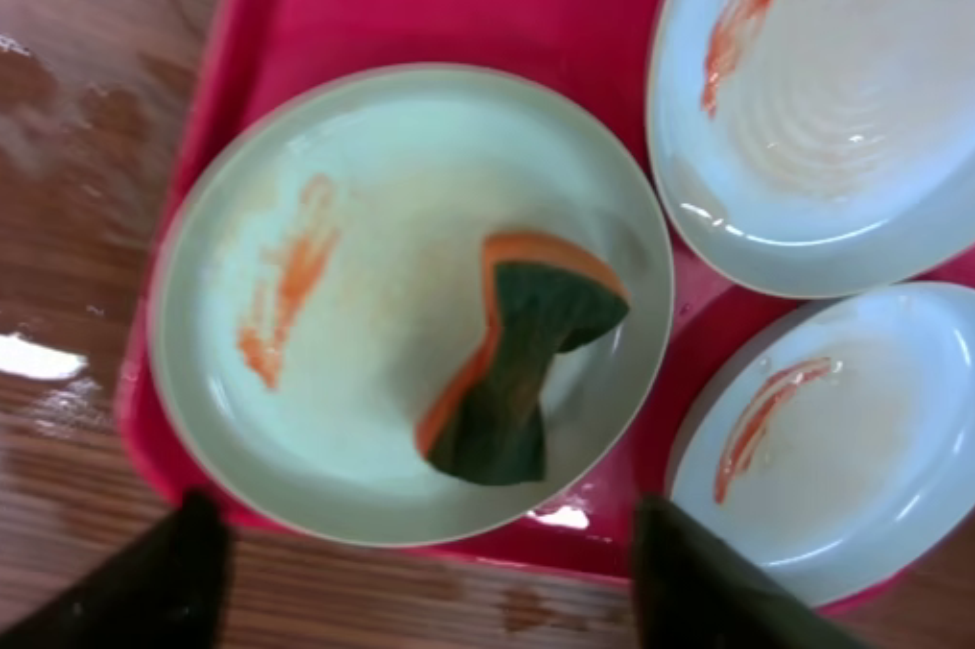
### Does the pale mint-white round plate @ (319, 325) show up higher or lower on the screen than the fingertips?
higher

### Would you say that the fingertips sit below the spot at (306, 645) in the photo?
no

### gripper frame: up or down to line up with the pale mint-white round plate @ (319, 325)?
down

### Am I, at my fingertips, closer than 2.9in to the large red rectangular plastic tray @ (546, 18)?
no

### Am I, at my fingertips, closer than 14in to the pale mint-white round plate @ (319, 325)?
yes

